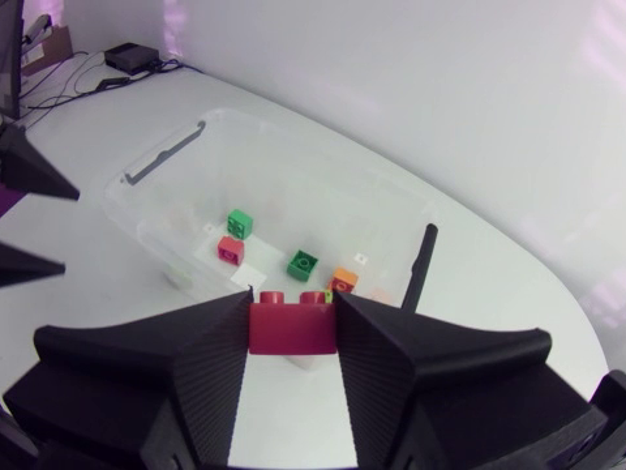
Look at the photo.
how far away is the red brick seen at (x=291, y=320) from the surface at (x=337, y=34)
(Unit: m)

0.591 metres.

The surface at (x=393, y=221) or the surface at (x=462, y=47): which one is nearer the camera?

The surface at (x=393, y=221).

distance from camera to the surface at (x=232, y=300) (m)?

0.085 metres.

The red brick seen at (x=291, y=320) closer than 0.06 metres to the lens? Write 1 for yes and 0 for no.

0

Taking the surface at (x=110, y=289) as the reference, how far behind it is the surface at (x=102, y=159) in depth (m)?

0.142 metres.

